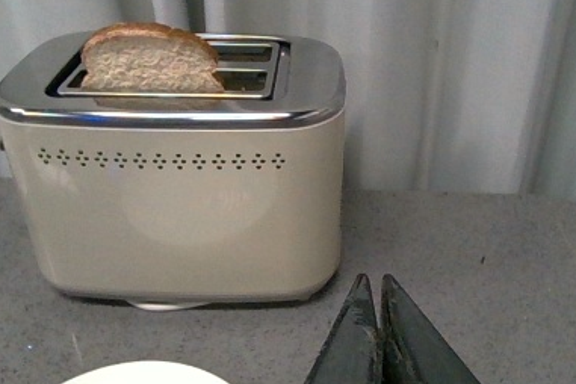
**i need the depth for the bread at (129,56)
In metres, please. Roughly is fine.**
About 0.40 metres.

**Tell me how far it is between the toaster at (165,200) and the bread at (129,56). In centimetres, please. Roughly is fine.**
About 10 centimetres.

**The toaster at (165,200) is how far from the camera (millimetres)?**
About 423 millimetres.

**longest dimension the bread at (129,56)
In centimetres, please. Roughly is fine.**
About 9 centimetres.

